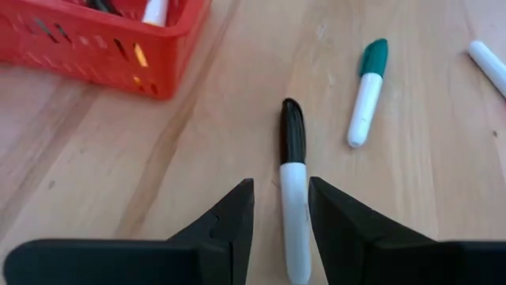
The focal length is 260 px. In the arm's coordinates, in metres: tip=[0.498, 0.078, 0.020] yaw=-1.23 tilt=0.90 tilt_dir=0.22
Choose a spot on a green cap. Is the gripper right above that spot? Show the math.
Green cap: at (375, 56)
Where the gripper would land: (270, 198)
Error right in the picture ≈ 0.069 m
Error up in the picture ≈ 0.095 m
Picture right, in the arm's axes = (cos(yaw), sin(yaw)) = (cos(-1.23), sin(-1.23)) = (0.334, -0.942)
Picture up, in the arm's axes = (-sin(yaw), cos(yaw)) = (0.942, 0.334)
Move = error right × picture right + error up × picture up = 0.069 × (0.334, -0.942) + 0.095 × (0.942, 0.334) = (0.113, -0.033) m
Goal = tip + move = (0.498, 0.078) + (0.113, -0.033) = (0.611, 0.045) m
Length of the move = √(0.113² + (-0.033)²) = 0.118 m
Lined up (within 0.02 m)? 0.118 ≥ 0.02, so no
